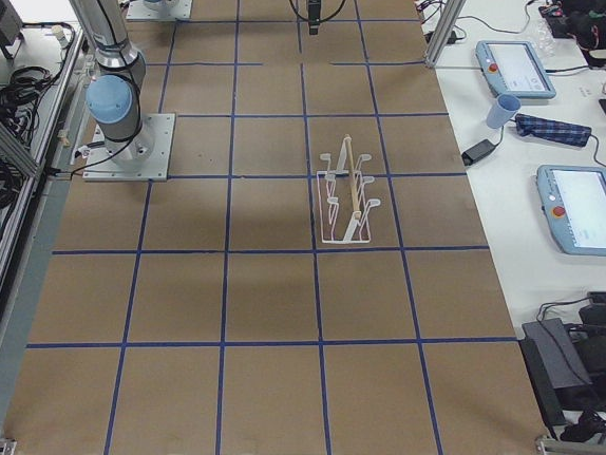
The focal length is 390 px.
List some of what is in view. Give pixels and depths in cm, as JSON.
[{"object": "black power adapter", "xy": [470, 156], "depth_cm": 127.5}, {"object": "white wire cup rack", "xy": [345, 209], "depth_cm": 112.0}, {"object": "aluminium frame post", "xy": [457, 6], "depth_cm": 119.6}]
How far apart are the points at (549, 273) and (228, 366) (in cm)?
93.1
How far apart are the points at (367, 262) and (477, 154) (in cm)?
58.3
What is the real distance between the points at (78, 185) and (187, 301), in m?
0.503
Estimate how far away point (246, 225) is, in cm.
110.3
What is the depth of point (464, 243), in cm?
106.3
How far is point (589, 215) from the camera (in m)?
1.163
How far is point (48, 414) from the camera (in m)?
0.870
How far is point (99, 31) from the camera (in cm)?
98.7
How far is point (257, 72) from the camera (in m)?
1.395
